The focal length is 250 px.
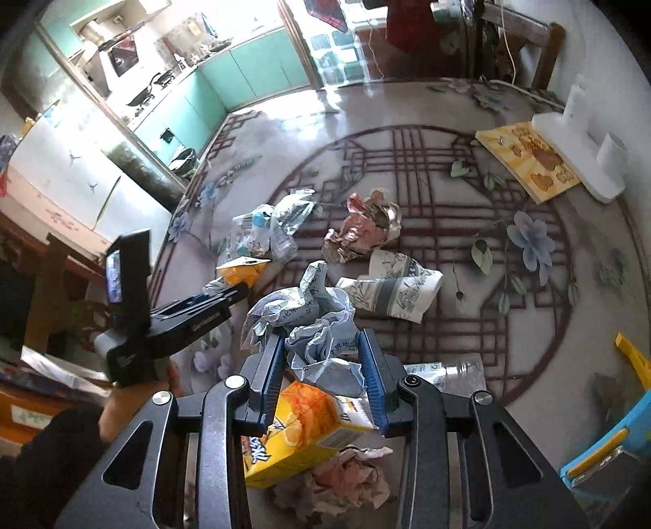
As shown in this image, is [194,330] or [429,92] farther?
[429,92]

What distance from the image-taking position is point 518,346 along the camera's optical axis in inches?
7.18

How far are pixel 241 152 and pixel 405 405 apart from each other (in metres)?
0.514

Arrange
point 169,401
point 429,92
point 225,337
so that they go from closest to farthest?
point 169,401 < point 225,337 < point 429,92

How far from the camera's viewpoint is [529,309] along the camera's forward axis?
7.53 inches

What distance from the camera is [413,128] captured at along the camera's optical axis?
1.122 ft

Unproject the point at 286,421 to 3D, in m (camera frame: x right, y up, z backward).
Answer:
(-0.025, -0.110, -0.151)

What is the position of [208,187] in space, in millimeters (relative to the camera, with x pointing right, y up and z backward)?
(-221, 156, -440)

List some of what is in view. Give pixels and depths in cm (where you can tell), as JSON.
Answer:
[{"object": "orange juice carton", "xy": [301, 431], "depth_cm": 13.8}, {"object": "crushed paper cup", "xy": [394, 293], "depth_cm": 20.0}, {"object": "yellow book", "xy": [529, 159]}, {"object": "pink crumpled wrapper", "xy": [361, 227], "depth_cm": 22.4}, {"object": "clear plastic bottle", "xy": [452, 372]}, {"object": "white stand", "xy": [582, 159]}]

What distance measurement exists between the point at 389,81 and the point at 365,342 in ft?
1.863

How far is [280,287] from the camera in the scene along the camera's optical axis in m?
0.294

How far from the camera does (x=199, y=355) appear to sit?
290 millimetres

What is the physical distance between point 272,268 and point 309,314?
20.5 centimetres

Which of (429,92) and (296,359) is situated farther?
(429,92)

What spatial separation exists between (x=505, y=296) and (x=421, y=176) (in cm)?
18.7

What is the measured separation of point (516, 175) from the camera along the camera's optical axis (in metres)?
0.250

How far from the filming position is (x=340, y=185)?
1.090ft

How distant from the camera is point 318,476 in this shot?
14.8cm
